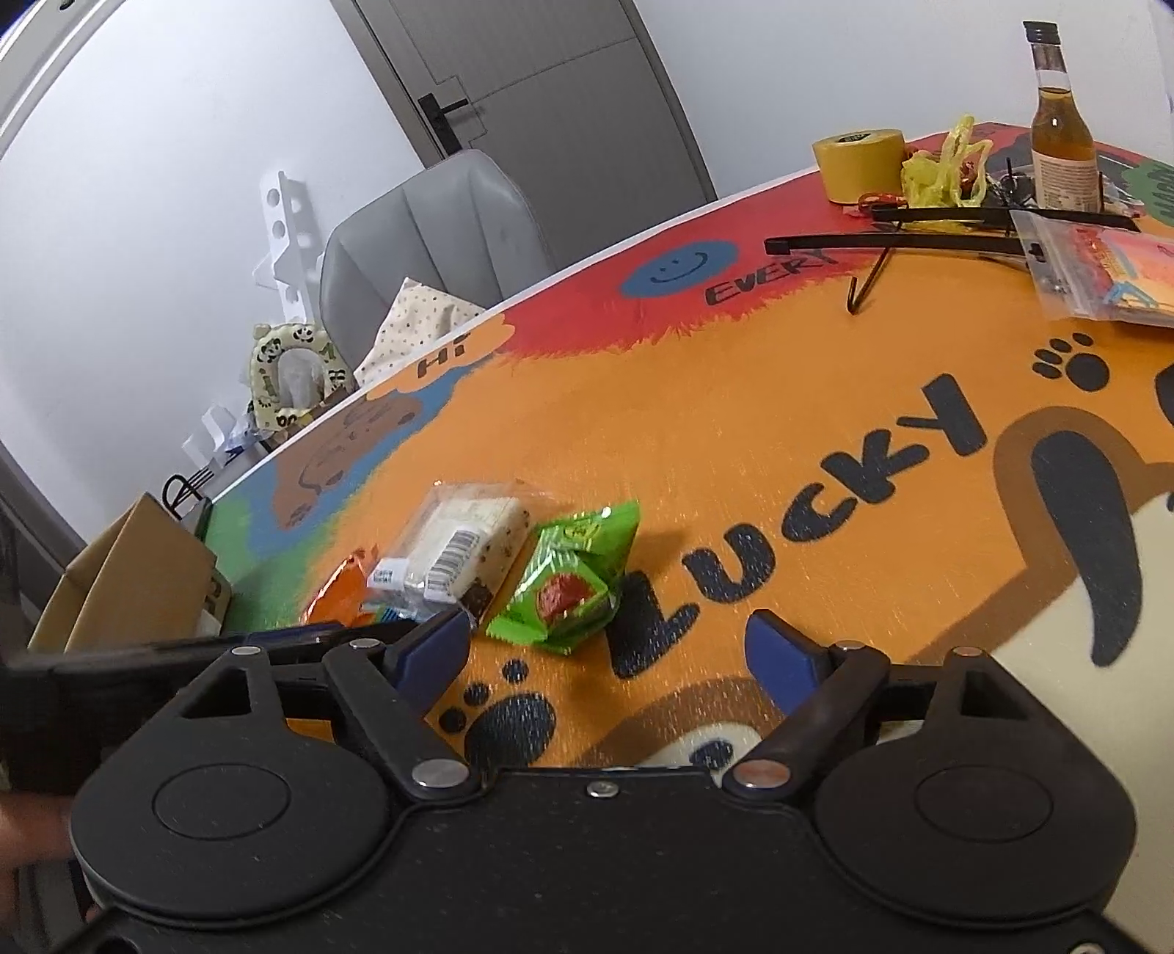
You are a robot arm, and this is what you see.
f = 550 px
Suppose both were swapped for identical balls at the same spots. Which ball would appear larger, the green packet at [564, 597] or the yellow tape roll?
The green packet
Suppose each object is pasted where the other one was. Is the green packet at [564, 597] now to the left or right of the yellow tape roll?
Right
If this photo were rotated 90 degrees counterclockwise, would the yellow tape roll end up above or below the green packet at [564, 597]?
Above
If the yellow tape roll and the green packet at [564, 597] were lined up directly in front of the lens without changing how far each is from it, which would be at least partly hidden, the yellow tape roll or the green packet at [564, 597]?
The yellow tape roll
